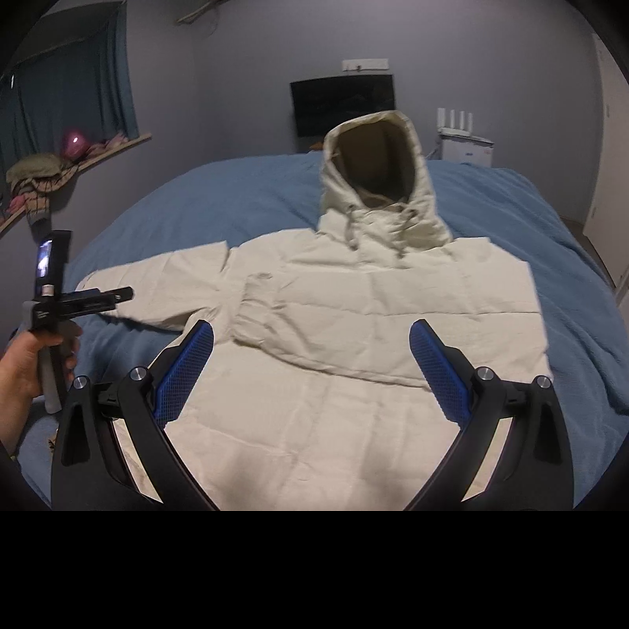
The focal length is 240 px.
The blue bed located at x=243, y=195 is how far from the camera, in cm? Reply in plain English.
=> The camera depth at the blue bed located at x=243, y=195 is 69.9 cm.
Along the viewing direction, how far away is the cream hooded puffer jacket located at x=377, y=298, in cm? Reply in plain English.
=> The cream hooded puffer jacket located at x=377, y=298 lies at roughly 32.4 cm from the camera.
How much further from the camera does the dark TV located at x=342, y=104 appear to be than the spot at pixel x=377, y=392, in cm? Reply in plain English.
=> Relative to the camera, the dark TV located at x=342, y=104 is deeper than the spot at pixel x=377, y=392 by 111.9 cm.
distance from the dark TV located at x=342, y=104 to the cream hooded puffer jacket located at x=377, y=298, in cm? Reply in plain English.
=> From the dark TV located at x=342, y=104 to the cream hooded puffer jacket located at x=377, y=298 it is 147.4 cm.
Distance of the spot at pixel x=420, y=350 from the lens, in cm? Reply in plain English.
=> The distance from the camera to the spot at pixel x=420, y=350 comes out to 9.5 cm.
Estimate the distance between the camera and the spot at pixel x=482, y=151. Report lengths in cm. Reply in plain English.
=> The spot at pixel x=482, y=151 lies at roughly 116.6 cm from the camera.
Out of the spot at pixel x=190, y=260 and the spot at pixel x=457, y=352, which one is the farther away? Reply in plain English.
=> Of the spot at pixel x=190, y=260 and the spot at pixel x=457, y=352, the one with the larger depth is the spot at pixel x=190, y=260.
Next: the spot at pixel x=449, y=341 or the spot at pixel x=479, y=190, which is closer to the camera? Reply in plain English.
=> Between the spot at pixel x=449, y=341 and the spot at pixel x=479, y=190, the one more in the foreground is the spot at pixel x=449, y=341.
